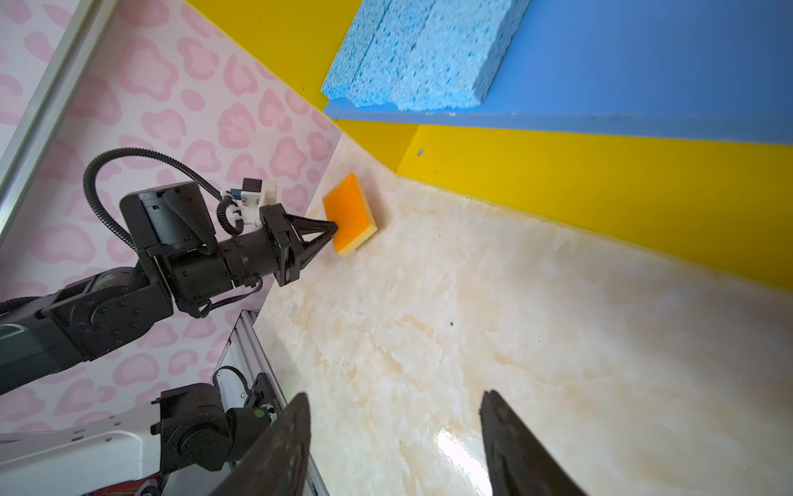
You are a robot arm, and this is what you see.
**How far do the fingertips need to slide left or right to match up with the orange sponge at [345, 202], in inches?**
2.8 in left.

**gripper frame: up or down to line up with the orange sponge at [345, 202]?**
Down.

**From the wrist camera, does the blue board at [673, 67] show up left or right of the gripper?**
Right.

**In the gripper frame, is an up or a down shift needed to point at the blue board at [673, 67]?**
Up.

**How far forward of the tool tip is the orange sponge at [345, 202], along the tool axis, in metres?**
0.363 m.

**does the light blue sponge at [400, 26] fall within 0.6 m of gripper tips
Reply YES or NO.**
YES.

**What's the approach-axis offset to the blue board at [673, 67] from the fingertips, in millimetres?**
53 mm.

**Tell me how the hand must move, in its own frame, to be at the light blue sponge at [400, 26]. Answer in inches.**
0.3 in right, 5.5 in up, 8.8 in forward.

